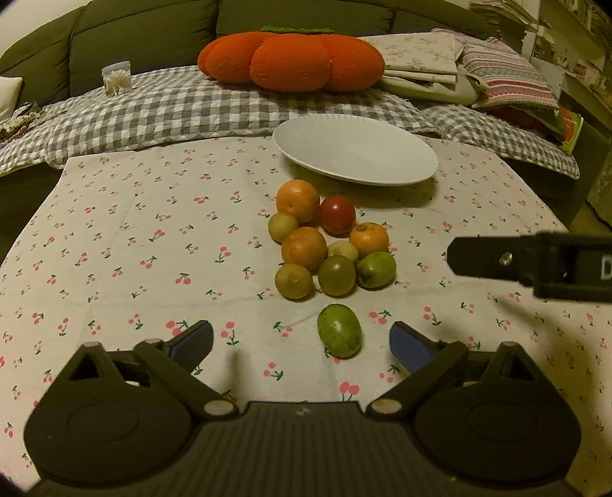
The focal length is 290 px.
How far should the jaws open to grab the green oval fruit at x=339, y=327? Give it in millimeters.

27 mm

If you measured straight from the white plate at x=355, y=149 to the orange pumpkin cushion at x=296, y=62 with a ruler, what would you get? Give it in millimeters.

166 mm

Which is closest to the camera between the green oval fruit at x=339, y=327 and the orange pumpkin cushion at x=296, y=62?

the green oval fruit

Estimate the camera's range to the white plate at x=355, y=149. Give it in millimeters.

388 mm

